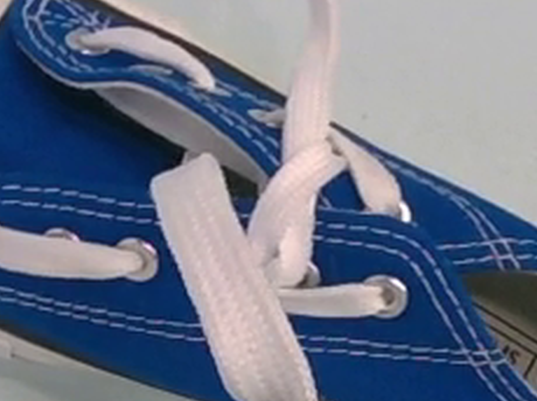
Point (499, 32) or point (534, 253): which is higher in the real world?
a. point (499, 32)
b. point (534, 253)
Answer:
b. point (534, 253)
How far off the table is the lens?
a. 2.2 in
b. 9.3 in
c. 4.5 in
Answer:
b. 9.3 in
